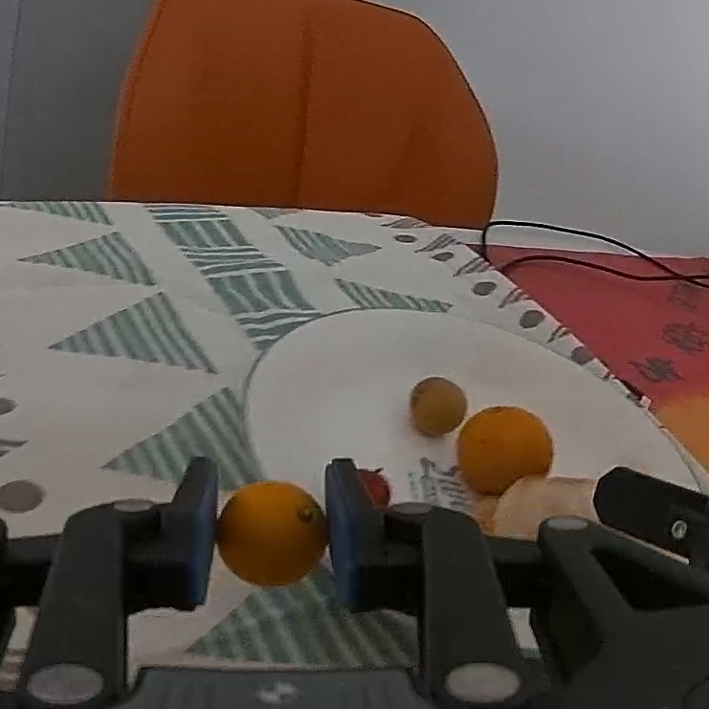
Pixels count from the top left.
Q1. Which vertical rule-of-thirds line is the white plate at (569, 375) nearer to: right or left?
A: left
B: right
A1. B

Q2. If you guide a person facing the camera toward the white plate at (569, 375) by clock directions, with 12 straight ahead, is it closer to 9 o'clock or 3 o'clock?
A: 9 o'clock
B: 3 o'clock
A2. A

